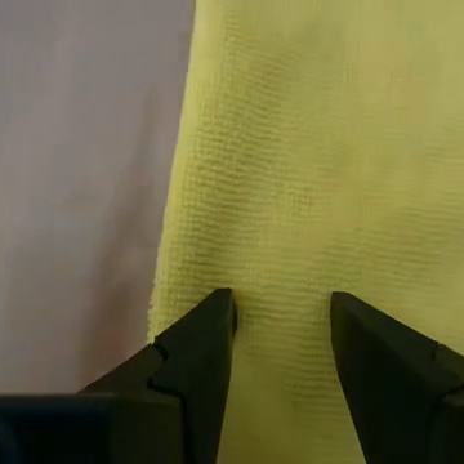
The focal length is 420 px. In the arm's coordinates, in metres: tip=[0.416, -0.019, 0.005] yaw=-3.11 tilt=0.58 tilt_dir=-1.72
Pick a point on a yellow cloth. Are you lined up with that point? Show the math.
Yellow cloth: pixel (413, 163)
Going straight down, the gripper lands at: (281, 308)
Gap right in the picture ≈ 0.037 m
Gap up in the picture ≈ 0.040 m
Picture right, in the arm's axes = (cos(yaw), sin(yaw)) = (cos(-3.11), sin(-3.11)) = (-1.000, -0.032)
Picture up, in the arm's axes = (-sin(yaw), cos(yaw)) = (0.032, -1.000)
Move = gap right × picture right + gap up × picture up = 0.037 × (-1.000, -0.032) + 0.040 × (0.032, -1.000) = (-0.036, -0.041) m
Goal = tip + move = (0.416, -0.019) + (-0.036, -0.041) = (0.380, -0.060) m
Distance to move = √((-0.036)² + (-0.041)²) = 0.055 m
Lined up (within 0.02 m)? 0.055 ≥ 0.02, so no
